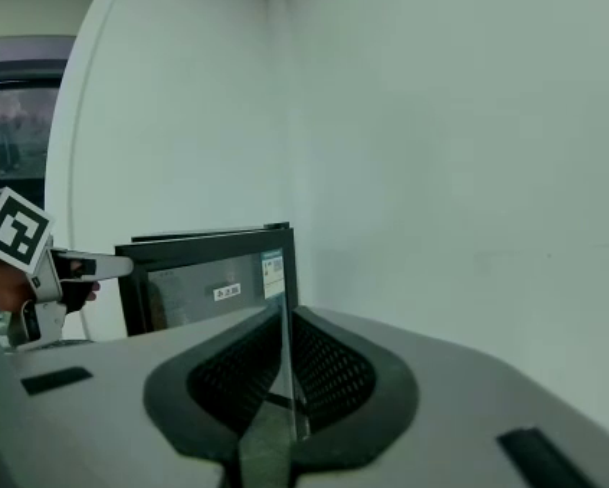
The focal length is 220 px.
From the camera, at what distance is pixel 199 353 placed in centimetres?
7.0

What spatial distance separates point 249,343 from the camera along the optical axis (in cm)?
9.0

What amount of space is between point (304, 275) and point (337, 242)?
24.6 centimetres

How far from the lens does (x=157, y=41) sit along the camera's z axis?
0.593 meters

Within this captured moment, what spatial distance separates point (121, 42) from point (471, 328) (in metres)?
1.697

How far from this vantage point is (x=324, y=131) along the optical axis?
2.782 ft

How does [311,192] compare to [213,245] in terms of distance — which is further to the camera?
[311,192]

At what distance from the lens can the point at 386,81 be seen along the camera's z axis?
0.601 m

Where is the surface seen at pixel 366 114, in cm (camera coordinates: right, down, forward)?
(23.5, -46.6, 69.3)

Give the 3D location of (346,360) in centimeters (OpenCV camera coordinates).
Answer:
(1.6, 4.4, 7.9)

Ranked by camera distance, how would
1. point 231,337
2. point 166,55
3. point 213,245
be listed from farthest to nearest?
point 166,55 > point 213,245 > point 231,337

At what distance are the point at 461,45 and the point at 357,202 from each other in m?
0.627

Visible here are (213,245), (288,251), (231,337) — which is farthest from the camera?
(288,251)

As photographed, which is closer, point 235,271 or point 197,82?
point 235,271

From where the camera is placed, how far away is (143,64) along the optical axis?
58.7 cm

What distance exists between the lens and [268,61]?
950 mm

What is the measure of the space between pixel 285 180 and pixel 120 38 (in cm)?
105.5

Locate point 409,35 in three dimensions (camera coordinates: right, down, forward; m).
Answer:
(0.372, -0.674, 0.485)

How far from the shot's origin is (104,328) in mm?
636

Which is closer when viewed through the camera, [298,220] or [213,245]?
[213,245]

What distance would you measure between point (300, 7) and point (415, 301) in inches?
60.95

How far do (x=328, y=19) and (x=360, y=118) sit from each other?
57.4 centimetres

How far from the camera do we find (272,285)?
522 millimetres
